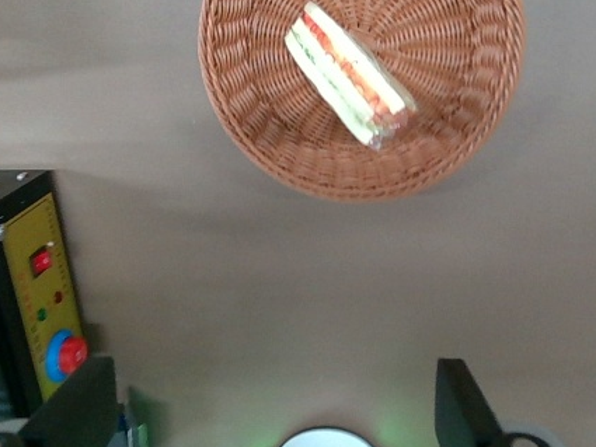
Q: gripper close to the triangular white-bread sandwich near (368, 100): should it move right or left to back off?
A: left
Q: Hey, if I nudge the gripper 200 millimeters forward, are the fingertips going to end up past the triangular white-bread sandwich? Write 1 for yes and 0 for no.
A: 0
